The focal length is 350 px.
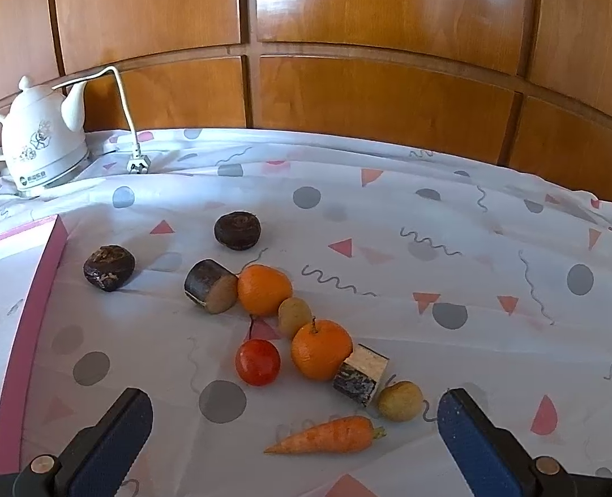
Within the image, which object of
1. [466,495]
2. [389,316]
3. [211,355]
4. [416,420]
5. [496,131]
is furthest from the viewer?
[496,131]

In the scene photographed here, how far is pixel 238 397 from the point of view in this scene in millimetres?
202

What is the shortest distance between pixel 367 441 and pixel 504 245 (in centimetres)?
24.7

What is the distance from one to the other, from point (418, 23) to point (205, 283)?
1.355ft

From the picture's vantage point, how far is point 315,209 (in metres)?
0.38

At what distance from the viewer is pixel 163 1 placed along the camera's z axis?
396mm

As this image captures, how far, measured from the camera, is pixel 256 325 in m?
0.25

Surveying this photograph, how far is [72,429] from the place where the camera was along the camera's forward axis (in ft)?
0.55

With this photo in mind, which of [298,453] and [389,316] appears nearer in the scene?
[298,453]

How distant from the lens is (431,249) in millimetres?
334

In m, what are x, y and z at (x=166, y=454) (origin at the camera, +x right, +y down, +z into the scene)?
(-0.081, 0.118, 0.165)

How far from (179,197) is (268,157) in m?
0.14

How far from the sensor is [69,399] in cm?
18.3

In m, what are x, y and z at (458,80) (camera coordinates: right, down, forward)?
(0.209, -0.236, 0.407)

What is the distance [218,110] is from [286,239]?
11.38 inches

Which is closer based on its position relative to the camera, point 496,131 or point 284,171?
point 284,171

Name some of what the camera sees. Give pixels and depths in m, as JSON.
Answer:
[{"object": "red tomato", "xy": [257, 362], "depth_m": 0.204}, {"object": "carrot", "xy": [324, 437], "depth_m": 0.171}]

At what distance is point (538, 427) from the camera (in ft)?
0.59
